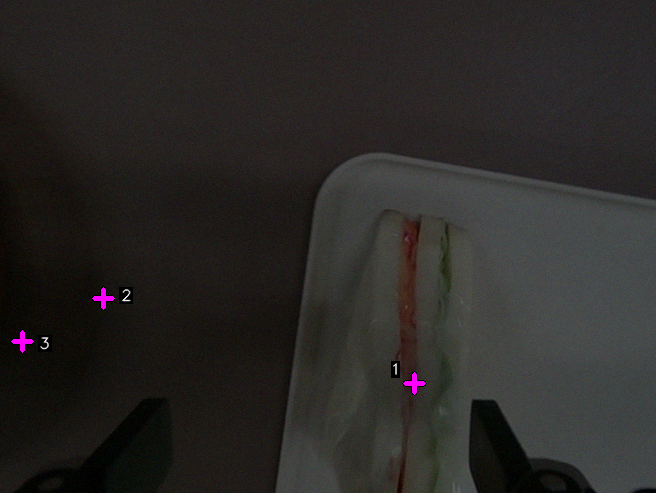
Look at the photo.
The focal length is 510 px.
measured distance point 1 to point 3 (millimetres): 248
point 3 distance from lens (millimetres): 335
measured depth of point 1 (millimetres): 262
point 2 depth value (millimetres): 320
